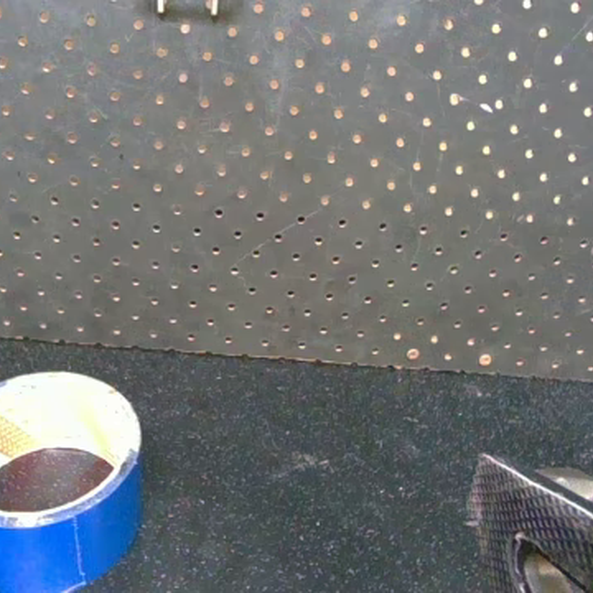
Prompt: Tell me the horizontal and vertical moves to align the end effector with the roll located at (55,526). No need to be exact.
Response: left 0.07 m / down 0.10 m

